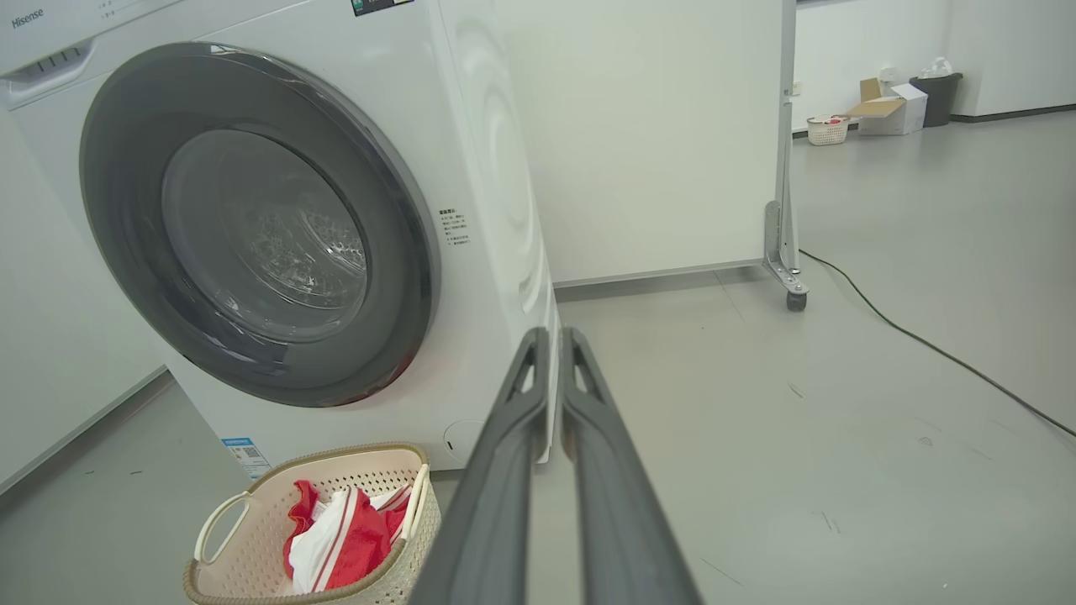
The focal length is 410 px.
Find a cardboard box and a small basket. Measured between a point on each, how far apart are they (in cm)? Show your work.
Cardboard box: at (894, 112), depth: about 228.9 cm
Small basket: at (827, 127), depth: about 233.0 cm
Offset in the image plane: about 39.7 cm
Depth offset = 233.0 - 228.9 = 4.1 cm
Distance = sqrt(offset in the image plane^2 + depth offset^2) = sqrt(39.7^2 + 4.1^2) = 39.9 cm
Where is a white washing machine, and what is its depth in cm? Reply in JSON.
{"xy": [274, 137], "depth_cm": 43.1}
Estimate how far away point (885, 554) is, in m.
0.463
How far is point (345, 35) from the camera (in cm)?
40.2
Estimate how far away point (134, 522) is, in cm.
77.8
